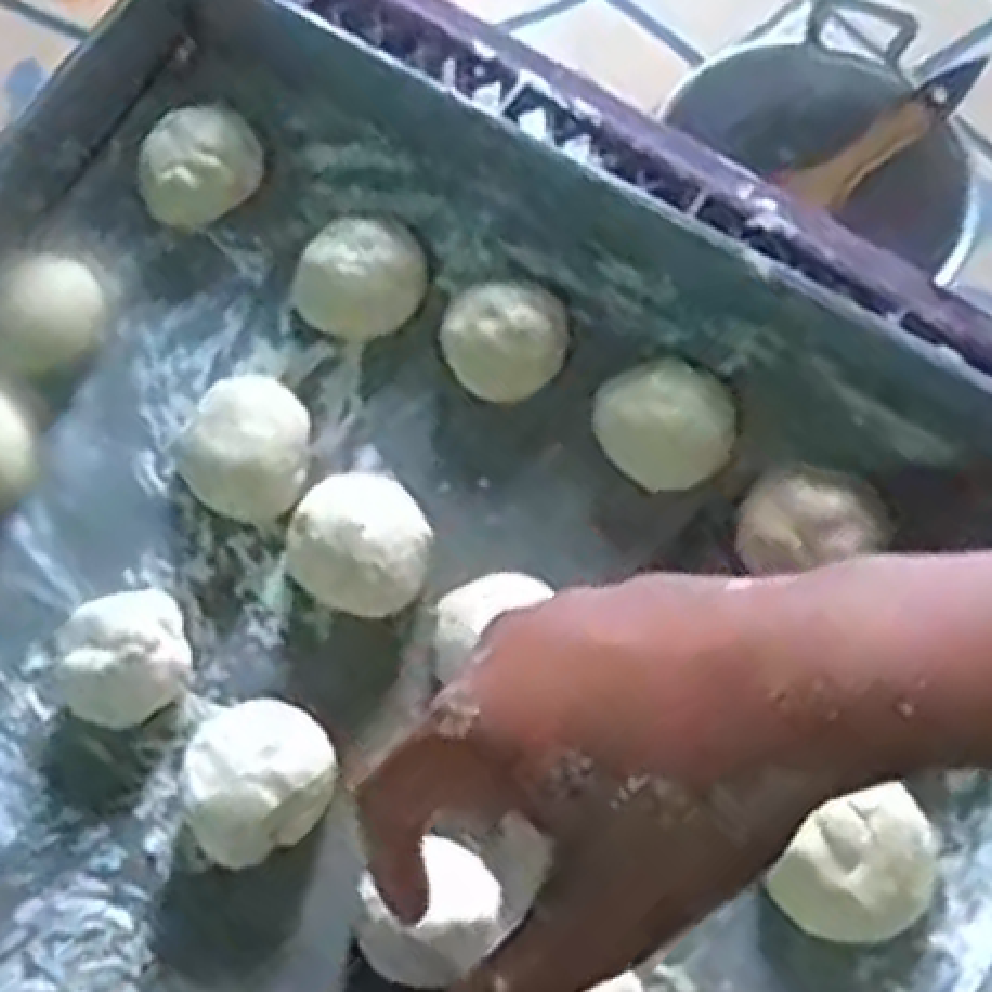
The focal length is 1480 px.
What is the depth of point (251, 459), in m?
0.528
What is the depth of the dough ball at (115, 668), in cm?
52.3
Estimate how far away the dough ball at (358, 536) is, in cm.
53.5
